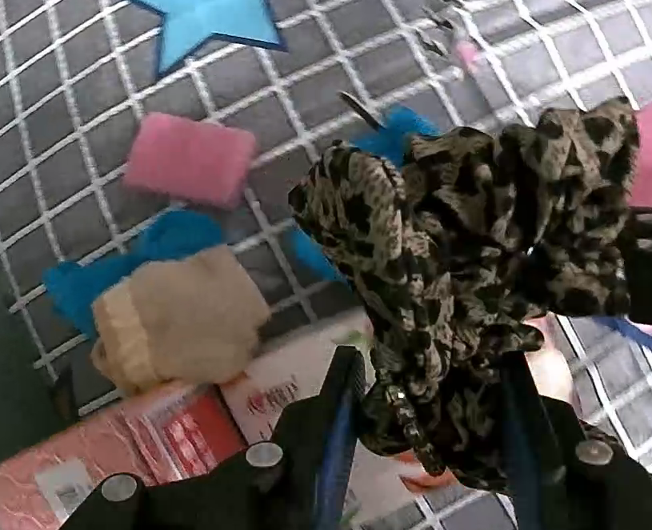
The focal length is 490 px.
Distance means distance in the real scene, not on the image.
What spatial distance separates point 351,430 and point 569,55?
0.29m

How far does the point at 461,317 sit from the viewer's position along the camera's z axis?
9.3 cm

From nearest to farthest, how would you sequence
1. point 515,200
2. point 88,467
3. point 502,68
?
point 515,200, point 88,467, point 502,68

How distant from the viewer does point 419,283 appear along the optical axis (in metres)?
0.09

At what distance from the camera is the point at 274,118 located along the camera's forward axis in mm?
277

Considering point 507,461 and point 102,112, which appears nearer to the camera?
point 507,461

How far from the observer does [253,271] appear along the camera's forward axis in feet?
0.90

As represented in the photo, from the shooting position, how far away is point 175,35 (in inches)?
11.12

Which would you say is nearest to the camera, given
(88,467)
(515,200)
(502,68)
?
(515,200)

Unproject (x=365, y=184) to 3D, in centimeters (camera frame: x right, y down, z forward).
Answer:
(0.7, -1.4, 8.6)

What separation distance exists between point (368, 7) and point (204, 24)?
0.11m

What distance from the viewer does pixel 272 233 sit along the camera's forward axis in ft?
0.90

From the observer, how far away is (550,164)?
0.08 m

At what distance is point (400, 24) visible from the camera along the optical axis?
277 millimetres

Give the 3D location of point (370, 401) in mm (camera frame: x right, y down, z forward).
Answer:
(9, 29, 102)

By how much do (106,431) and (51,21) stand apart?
30.6 cm

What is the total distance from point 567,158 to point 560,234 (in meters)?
0.02

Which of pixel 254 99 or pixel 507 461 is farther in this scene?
pixel 254 99

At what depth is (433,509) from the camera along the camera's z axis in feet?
0.84

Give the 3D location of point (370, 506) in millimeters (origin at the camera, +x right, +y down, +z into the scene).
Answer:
(16, 109, 204)

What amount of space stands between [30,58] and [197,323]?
0.830 ft
